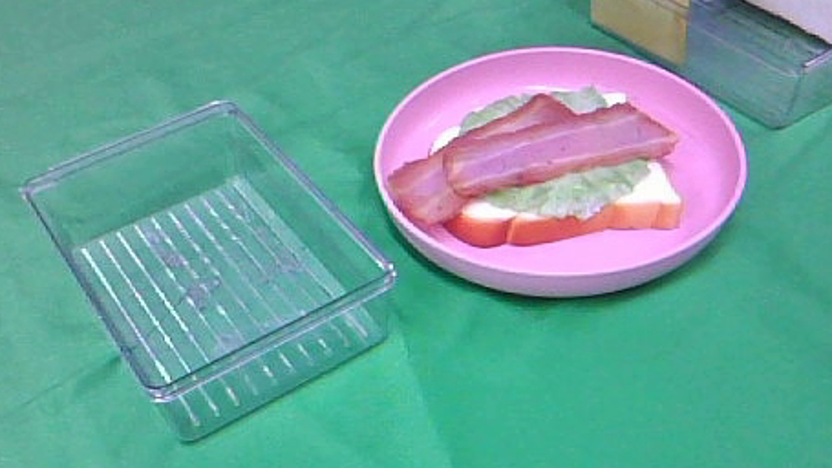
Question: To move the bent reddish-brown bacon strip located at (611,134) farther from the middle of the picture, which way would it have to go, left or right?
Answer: right

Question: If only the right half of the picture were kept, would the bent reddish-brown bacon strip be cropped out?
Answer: no

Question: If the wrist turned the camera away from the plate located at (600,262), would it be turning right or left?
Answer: left

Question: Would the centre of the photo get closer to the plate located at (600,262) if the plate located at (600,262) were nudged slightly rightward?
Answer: no

